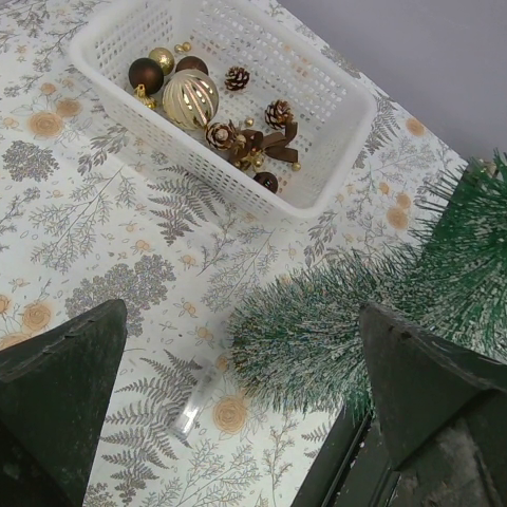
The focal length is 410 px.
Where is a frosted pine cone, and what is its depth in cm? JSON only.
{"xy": [278, 113], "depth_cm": 61.0}
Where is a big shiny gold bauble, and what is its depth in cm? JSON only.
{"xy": [191, 94], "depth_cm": 52.6}
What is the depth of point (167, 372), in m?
0.464
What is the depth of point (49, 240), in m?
0.474
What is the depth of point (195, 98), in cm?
52.8
